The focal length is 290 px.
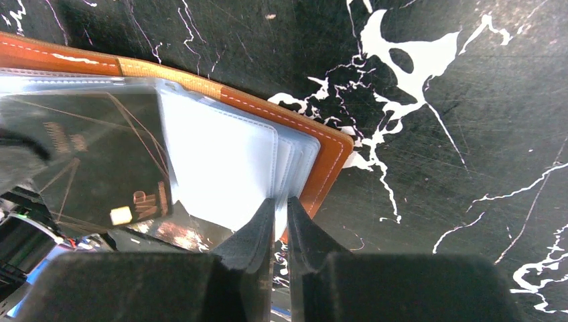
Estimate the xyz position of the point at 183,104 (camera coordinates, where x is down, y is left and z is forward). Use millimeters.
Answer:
(-25, 42, 120)

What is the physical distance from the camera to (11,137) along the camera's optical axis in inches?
4.12

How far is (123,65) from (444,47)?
0.12 metres

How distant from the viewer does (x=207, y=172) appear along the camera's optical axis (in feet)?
0.48

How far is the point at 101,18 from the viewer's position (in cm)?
11.2

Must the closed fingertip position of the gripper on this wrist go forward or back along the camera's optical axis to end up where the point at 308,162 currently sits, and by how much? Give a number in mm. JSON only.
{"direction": "back", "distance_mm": 27}

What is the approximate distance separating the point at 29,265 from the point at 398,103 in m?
0.44

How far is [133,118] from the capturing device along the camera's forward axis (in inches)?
4.85

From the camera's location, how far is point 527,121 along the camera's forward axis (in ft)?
0.30

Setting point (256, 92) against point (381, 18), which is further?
point (256, 92)

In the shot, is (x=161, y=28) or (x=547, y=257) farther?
(x=547, y=257)

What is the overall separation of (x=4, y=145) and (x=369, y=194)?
0.480 feet

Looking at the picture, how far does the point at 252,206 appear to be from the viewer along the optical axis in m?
0.16

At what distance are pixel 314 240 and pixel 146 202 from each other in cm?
10.7

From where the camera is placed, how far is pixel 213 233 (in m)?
0.23

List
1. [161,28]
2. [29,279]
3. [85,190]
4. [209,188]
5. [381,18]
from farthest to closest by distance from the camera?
[29,279] > [209,188] > [85,190] > [161,28] > [381,18]

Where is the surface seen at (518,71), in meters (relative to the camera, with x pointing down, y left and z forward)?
(-0.026, -0.066, 0.081)

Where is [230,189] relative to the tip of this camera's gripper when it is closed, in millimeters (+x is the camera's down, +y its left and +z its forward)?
(-6, 27, 3)

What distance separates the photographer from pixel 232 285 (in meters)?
0.04

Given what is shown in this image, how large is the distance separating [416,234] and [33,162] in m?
0.17

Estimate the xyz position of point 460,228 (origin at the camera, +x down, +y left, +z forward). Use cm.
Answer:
(3.1, -8.4, 13.7)

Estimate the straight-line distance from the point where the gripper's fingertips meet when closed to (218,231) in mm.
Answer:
99

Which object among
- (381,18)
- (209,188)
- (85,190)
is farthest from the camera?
(209,188)

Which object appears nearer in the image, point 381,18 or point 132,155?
point 381,18

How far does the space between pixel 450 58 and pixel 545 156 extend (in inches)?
1.99

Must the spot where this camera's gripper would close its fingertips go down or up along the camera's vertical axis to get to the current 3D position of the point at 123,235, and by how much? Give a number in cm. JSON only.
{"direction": "down", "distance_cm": 6.2}

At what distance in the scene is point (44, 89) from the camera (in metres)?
0.11
